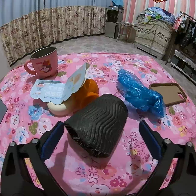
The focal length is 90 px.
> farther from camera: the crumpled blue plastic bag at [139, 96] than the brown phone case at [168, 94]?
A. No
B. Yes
A. No
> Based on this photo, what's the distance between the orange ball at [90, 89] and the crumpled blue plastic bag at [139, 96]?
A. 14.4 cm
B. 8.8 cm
B. 8.8 cm
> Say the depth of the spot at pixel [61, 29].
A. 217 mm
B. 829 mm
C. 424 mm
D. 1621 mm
D. 1621 mm
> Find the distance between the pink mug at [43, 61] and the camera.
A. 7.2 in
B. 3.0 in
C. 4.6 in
A. 7.2 in
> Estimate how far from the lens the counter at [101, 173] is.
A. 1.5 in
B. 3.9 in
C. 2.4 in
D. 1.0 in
B. 3.9 in
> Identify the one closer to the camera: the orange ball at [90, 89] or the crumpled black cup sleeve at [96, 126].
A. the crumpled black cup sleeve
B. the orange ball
A. the crumpled black cup sleeve
